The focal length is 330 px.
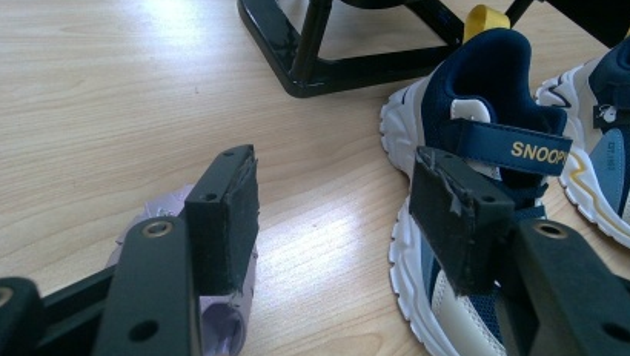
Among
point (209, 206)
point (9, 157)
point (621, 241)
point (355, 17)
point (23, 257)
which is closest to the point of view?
point (209, 206)

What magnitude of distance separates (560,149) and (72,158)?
272 mm

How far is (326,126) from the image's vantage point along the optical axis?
0.268 meters

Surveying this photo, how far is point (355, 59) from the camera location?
1.013ft

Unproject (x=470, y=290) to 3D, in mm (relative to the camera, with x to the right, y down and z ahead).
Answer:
(38, 28, 82)

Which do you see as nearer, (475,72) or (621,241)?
(475,72)

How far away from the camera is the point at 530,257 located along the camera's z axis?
0.065 metres

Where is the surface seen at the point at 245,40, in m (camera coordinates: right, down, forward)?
(-0.064, -0.126, 0.303)

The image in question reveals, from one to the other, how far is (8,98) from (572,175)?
0.432m

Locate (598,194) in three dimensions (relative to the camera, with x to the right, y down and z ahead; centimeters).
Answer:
(23.2, 1.3, 27.2)

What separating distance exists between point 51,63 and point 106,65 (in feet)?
0.114

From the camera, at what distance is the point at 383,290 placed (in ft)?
0.666

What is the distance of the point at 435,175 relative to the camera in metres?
0.095

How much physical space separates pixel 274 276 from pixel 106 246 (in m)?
0.092

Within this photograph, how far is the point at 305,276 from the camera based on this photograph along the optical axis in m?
0.195

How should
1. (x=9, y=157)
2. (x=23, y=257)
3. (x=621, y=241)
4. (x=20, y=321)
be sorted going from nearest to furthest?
1. (x=20, y=321)
2. (x=23, y=257)
3. (x=9, y=157)
4. (x=621, y=241)

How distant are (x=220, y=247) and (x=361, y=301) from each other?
0.139 metres

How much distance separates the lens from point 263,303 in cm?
18.1

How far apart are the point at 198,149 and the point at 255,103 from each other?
63 mm

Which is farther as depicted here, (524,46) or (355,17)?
(355,17)

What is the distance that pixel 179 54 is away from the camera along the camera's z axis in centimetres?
27.1

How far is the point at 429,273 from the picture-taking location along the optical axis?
0.182 m

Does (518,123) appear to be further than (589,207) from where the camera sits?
No
